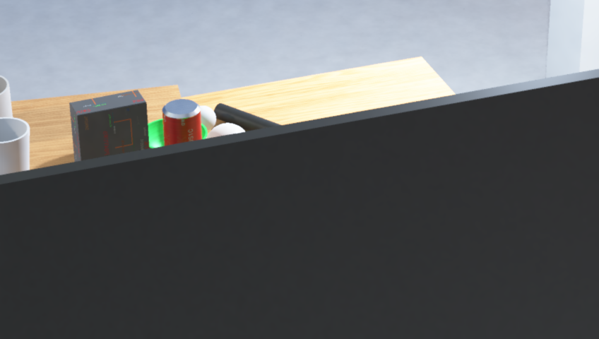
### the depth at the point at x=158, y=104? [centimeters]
It's 274 centimeters away.

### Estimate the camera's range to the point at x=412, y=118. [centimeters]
206 centimeters from the camera.

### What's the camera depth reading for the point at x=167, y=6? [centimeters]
Around 480 centimeters.

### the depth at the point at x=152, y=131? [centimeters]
261 centimeters or so.

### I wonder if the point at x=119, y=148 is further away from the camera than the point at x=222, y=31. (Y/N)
N

